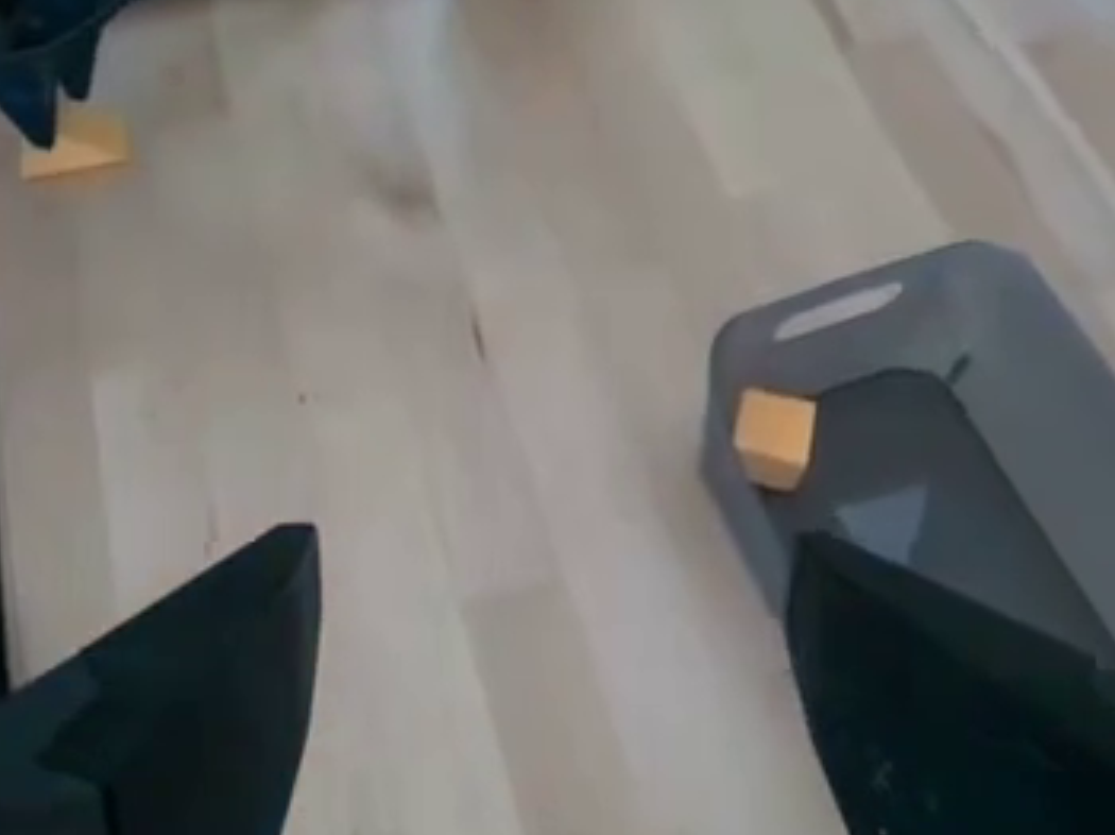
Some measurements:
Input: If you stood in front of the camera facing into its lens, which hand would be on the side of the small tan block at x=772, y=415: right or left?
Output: left
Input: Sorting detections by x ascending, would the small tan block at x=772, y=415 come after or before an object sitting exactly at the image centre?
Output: after
